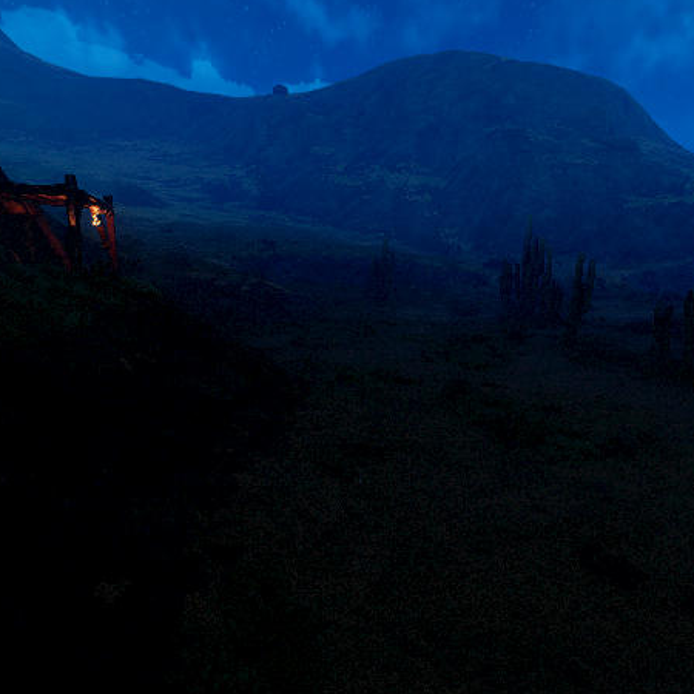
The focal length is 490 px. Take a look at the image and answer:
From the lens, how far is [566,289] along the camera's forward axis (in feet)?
127

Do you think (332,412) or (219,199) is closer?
(332,412)

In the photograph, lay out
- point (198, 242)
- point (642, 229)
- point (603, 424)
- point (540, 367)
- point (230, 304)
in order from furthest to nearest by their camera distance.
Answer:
point (642, 229)
point (198, 242)
point (230, 304)
point (540, 367)
point (603, 424)

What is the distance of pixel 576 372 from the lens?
14.6 m

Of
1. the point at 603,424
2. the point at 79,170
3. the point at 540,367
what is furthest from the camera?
the point at 79,170

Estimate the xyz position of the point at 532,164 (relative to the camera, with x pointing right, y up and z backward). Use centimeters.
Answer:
(2434, 2385, -6414)

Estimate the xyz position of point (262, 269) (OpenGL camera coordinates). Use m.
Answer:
(-5.73, 5.32, -34.43)

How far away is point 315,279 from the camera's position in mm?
36746

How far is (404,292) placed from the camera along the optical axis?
124 ft

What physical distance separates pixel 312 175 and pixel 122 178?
91.3 feet

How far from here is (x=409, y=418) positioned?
10.3 meters

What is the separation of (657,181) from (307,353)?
2394 inches

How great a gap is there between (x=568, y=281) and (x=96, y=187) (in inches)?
2296

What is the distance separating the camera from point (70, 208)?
1365 cm

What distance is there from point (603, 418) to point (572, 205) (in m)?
54.3

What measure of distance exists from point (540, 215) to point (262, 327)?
46807 mm

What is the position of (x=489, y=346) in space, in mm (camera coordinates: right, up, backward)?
(5050, 20, -17212)

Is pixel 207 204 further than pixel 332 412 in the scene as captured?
Yes

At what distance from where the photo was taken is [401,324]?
2322 cm

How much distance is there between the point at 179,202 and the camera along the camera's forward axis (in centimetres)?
7224

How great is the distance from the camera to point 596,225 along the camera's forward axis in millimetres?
53499

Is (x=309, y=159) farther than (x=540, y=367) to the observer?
Yes

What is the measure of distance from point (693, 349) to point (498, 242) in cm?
4469
